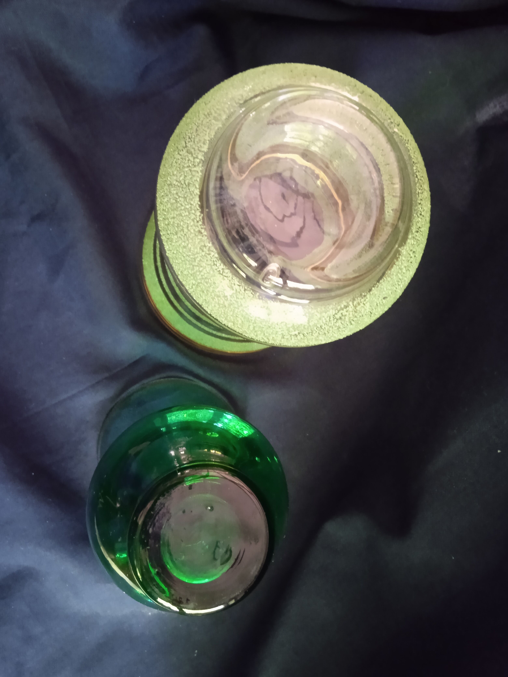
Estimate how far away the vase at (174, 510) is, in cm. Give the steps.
Opposite edges: (183, 377), (183, 613)
Actual span ≈ 10.6 cm
Span in pixels = 613 − 377 = 236 px
Focal length ≈ 550 px
Distance = focal length × actual span / span in pixels = 550 × 10.6 / 236 = 24.7 cm
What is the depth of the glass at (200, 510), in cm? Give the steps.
Opposite edges: (187, 378), (187, 614)
Actual span ≈ 10.6 cm
Span in pixels = 614 − 378 = 236 px
Distance = focal length × actual span / span in pixels = 550 × 10.6 / 236 = 24.7 cm
